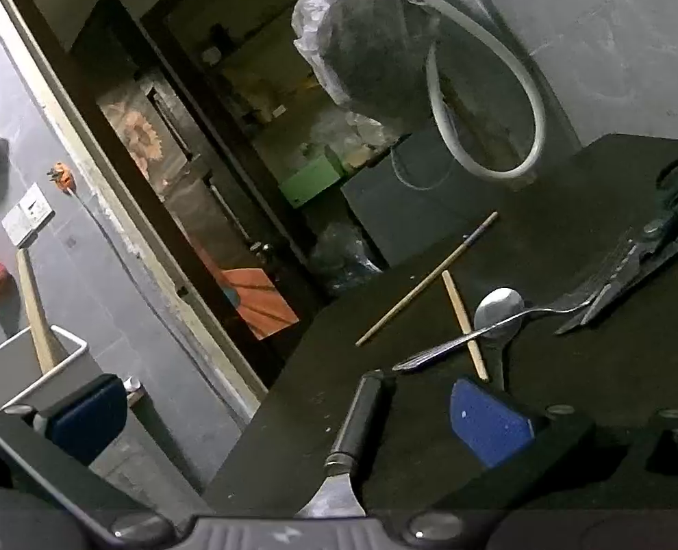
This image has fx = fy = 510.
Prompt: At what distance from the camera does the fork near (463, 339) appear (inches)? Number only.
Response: 13.0

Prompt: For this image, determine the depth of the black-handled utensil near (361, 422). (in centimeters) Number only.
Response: 29.4

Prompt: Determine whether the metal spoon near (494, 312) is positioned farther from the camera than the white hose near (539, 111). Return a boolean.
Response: false

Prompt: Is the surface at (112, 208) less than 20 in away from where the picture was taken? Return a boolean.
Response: false

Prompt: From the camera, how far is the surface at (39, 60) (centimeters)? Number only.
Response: 102.0

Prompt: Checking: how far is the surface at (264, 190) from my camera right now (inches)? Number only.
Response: 78.7

